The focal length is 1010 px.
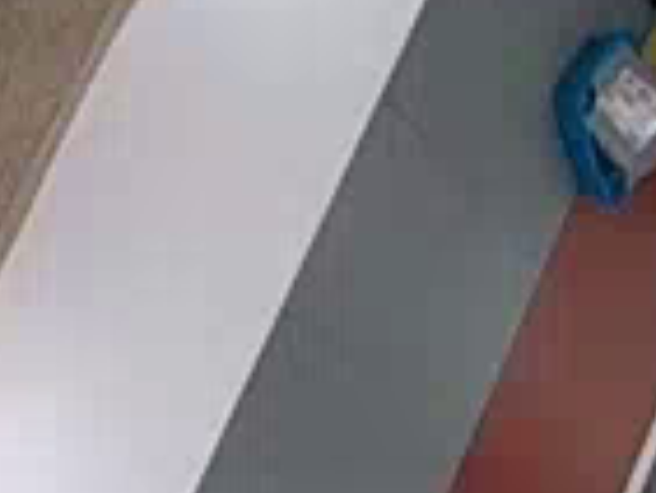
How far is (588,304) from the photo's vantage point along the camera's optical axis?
2439 mm

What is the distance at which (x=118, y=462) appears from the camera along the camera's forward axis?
0.381 m

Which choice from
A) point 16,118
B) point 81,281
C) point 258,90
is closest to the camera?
point 16,118

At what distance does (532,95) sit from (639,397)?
104.8 centimetres

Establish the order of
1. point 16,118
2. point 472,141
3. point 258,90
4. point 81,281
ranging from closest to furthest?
1. point 16,118
2. point 81,281
3. point 258,90
4. point 472,141

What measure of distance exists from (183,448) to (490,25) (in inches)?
64.56

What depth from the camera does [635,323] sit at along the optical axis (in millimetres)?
2646

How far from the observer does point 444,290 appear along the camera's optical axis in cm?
197.2

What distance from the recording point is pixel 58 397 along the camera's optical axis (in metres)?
0.354

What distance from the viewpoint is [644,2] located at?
2.348 metres

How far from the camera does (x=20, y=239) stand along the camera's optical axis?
1.092 ft

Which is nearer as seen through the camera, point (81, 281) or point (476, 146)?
point (81, 281)

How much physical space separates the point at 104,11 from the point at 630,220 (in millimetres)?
2313

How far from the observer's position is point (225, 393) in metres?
0.419

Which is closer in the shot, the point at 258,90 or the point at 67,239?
the point at 67,239

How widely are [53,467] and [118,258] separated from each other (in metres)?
0.081

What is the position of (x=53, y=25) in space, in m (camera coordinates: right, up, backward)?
(-0.088, 0.070, -0.318)

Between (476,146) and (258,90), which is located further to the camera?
(476,146)

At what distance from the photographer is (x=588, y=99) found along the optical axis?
6.953 ft

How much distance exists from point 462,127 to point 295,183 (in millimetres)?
1527

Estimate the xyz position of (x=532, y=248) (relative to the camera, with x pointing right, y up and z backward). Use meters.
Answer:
(0.411, -0.010, -2.194)

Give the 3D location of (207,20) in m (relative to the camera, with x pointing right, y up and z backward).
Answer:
(-0.046, 0.083, -0.380)

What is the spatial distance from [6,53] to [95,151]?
0.176ft
